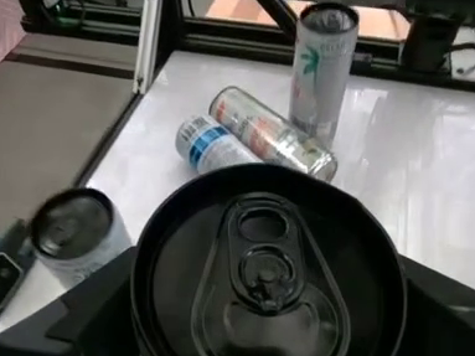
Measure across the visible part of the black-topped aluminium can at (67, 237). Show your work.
Actual size: about 5.2 cm
Opposite edges: (40, 257), (113, 206)
Size in the image = sqrt((113 - 40)^2 + (257 - 206)^2) = 89 px
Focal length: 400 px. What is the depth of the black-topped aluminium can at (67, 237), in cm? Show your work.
Depth = focal length * actual size / size in the image = 400 * 5.2 / 89 = 23.4 cm
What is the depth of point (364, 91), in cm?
54.3
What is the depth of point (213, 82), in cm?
57.5
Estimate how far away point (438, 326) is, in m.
0.073
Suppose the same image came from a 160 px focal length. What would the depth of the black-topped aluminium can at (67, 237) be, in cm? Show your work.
Depth = focal length * actual size / size in the image = 160 * 5.2 / 89 = 9.3 cm
